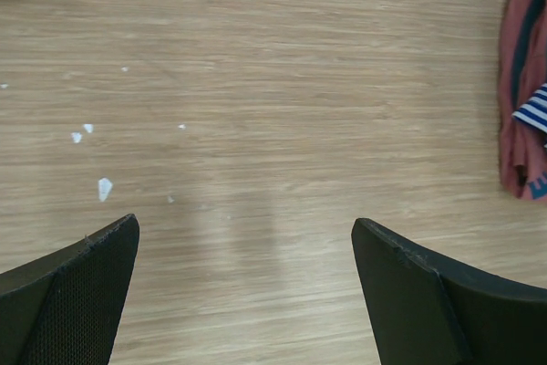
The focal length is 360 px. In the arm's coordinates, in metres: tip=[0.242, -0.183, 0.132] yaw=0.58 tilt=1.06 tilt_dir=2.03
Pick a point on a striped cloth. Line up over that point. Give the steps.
Striped cloth: at (532, 113)
Going straight down, the gripper lands at: (215, 235)
Gap right in the picture ≈ 0.270 m
Gap up in the picture ≈ 0.104 m
Picture right, in the arm's axes = (cos(yaw), sin(yaw)) = (cos(0.58), sin(0.58)) = (0.836, 0.548)
Picture up, in the arm's axes = (-sin(yaw), cos(yaw)) = (-0.548, 0.836)
Move = gap right × picture right + gap up × picture up = 0.270 × (0.836, 0.548) + 0.104 × (-0.548, 0.836) = (0.169, 0.235) m
Target = tip + move = (0.242, -0.183) + (0.169, 0.235) = (0.411, 0.052) m
Distance to move = √(0.169² + 0.235²) = 0.289 m
Already lined up (within 0.02 m)? 0.289 ≥ 0.02, so no
